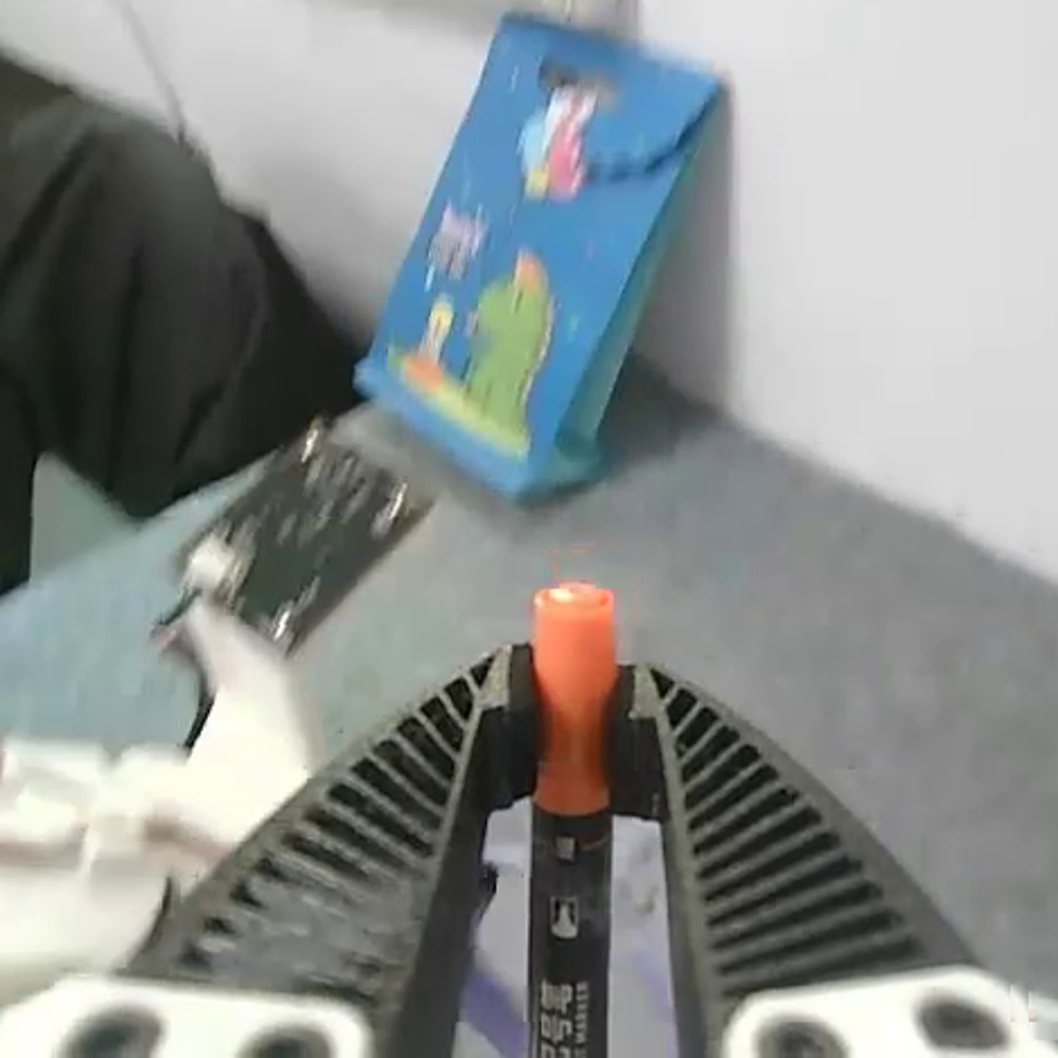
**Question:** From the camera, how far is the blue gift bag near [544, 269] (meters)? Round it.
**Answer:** It's roughly 0.64 meters from the lens.

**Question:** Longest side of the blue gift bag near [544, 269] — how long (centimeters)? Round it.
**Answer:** Maybe 28 centimeters.

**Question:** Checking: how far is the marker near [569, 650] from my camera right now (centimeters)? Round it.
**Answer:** 12 centimeters, roughly.

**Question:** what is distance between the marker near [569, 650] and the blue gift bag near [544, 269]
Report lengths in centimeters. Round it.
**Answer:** Straight line: 55 centimeters.

